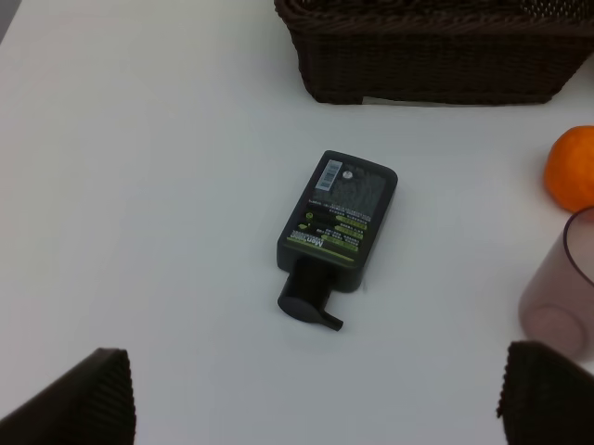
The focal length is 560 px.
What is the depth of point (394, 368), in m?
0.388
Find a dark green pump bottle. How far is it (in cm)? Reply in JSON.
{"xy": [338, 223], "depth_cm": 41.6}
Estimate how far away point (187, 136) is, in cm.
50.7
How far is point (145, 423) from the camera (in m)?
0.367
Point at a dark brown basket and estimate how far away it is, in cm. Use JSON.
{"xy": [436, 65], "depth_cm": 49.1}
